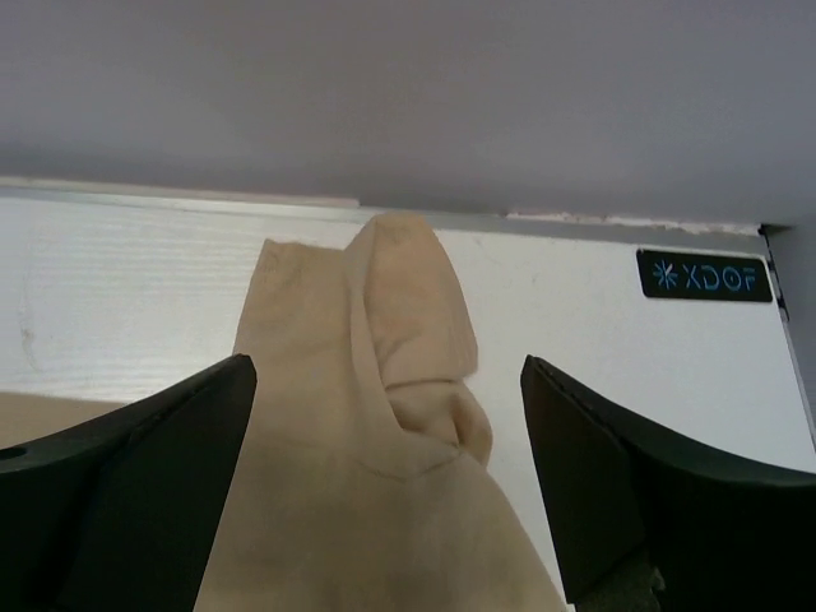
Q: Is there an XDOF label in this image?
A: Yes
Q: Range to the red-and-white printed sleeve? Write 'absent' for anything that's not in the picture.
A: absent
